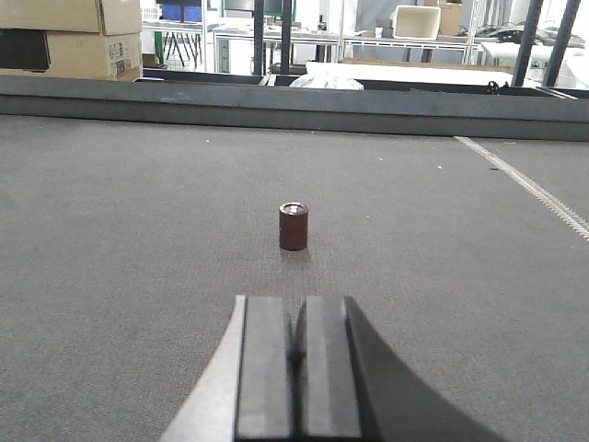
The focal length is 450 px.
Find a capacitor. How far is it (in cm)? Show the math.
Pixel: (293, 226)
Edges: (293, 202), (293, 250)
Size in pixels = 250 - 202 = 48 px
True size ≈ 5.1 cm
Depth = focal length × true size / size in pixels = 450 × 5.1 / 48 = 47.8 cm
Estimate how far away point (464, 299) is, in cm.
39.4
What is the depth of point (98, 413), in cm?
26.3
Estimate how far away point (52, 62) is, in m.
0.92
